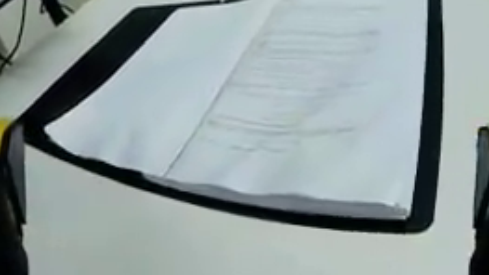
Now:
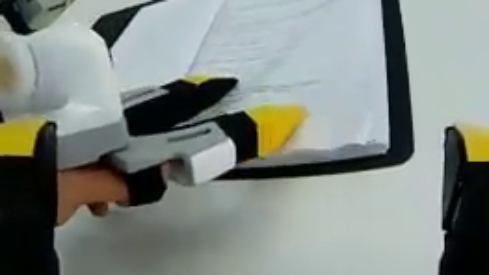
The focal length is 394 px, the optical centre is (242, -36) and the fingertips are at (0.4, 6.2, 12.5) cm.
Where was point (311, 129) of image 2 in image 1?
[336, 180]
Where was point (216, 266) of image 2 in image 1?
out of view
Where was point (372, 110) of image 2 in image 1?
[401, 170]
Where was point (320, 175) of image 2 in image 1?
[339, 227]
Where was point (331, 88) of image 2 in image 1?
[361, 138]
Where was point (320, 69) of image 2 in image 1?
[352, 117]
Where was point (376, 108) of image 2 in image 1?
[405, 169]
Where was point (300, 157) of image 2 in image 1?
[322, 206]
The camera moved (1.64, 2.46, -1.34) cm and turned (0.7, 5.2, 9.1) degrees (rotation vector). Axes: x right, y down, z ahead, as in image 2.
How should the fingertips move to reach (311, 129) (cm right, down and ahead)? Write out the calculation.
Match in image 1: (336, 180)
Lens distortion: too large to triangulate
Depth ≈ 23.9 cm
Right of the camera ≈ 4.5 cm
Down from the camera ≈ 10.9 cm
From the fingertips = (right, down, depth) - fingertips = (4.5, 10.9, 23.9) - (0.4, 6.2, 12.5) = (4.1, 4.7, 11.4) cm
Between the fingers? no
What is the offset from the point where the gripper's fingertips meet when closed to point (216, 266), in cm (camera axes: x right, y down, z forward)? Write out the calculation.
Match in image 1: out of view, so can't triangulate
Depth ≈ 18.3 cm
Right of the camera ≈ -1.6 cm
Down from the camera ≈ 18.0 cm
From the fingertips = (right, down, depth) - fingertips = (-1.6, 18.0, 18.3) - (0.4, 6.2, 12.5) = (-2.0, 11.8, 5.8) cm
Between the fingers? no
